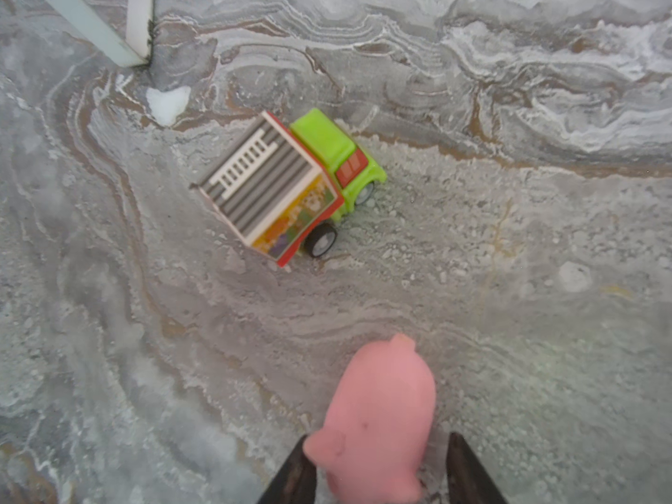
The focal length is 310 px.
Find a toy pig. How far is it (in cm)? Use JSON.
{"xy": [368, 447], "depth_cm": 8.3}
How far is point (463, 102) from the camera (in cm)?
12.3
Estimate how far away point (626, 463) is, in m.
0.099
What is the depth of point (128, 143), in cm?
13.7
